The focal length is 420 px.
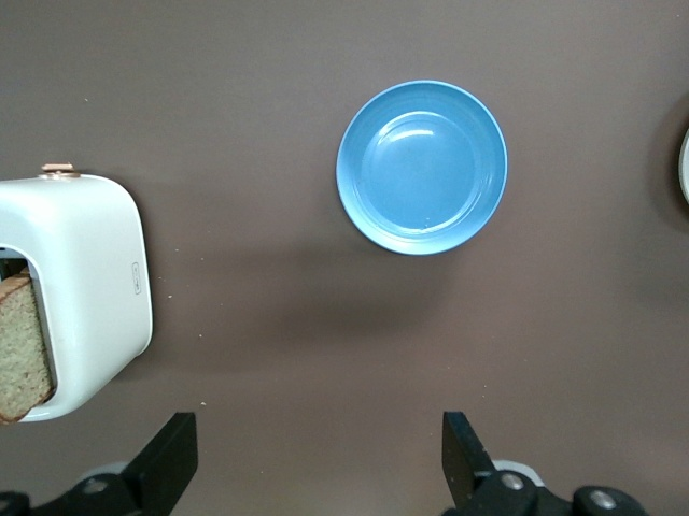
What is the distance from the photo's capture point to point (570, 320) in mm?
558

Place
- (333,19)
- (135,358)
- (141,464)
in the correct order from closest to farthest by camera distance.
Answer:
(141,464)
(333,19)
(135,358)

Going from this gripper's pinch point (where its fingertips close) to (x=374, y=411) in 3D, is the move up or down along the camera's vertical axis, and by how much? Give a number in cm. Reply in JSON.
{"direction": "down", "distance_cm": 14.6}

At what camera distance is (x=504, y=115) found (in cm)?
49.2

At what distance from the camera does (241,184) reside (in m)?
0.50

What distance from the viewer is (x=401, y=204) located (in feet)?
1.67

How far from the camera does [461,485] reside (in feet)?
0.41

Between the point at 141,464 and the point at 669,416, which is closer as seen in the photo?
the point at 141,464

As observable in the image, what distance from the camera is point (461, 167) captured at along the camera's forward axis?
49.7 centimetres

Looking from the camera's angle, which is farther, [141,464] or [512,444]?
[512,444]

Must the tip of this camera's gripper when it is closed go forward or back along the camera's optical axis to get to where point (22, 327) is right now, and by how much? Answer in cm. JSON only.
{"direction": "forward", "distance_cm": 18.2}

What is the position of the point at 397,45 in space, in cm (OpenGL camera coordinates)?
(5.6, 24.7, -47.1)

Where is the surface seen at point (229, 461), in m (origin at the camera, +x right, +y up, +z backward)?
(-0.170, -0.287, -0.595)

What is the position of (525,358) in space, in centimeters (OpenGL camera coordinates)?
(24.4, -13.2, -57.0)

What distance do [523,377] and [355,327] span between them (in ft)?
0.81

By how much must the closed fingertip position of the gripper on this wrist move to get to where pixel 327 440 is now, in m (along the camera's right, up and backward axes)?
(-0.019, -0.191, -0.427)

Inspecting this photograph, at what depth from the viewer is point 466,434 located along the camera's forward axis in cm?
12.9

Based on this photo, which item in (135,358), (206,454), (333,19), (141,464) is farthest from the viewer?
(206,454)

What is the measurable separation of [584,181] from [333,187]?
1.020ft

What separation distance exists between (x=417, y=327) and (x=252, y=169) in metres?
0.29

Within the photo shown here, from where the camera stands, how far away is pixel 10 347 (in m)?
0.33

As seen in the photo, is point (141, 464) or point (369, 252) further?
point (369, 252)

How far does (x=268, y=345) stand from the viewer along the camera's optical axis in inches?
21.80

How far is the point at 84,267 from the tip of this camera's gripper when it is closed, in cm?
32.9

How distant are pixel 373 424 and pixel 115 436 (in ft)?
1.19

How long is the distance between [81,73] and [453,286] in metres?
0.51

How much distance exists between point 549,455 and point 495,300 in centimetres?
26.3
